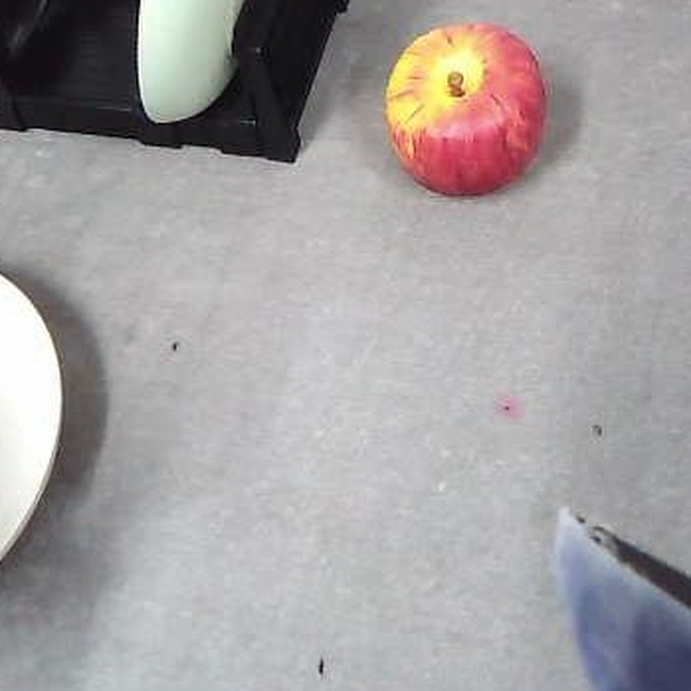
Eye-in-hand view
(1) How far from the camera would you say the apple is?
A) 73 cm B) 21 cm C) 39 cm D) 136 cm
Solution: C) 39 cm
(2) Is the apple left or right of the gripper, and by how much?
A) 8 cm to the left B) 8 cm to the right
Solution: B) 8 cm to the right
